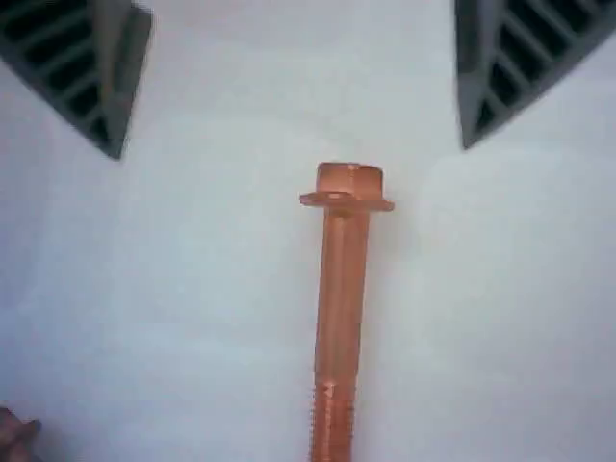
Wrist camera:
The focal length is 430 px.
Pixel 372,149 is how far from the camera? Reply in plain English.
Pixel 372,149 sits 23.0 cm from the camera.

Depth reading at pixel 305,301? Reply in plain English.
The range from the camera to pixel 305,301 is 23.9 cm.

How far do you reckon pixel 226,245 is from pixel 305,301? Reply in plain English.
Straight-line distance, pixel 226,245 to pixel 305,301: 5.3 cm.

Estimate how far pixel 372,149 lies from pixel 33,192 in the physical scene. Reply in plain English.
Straight-line distance, pixel 33,192 to pixel 372,149: 17.8 cm.

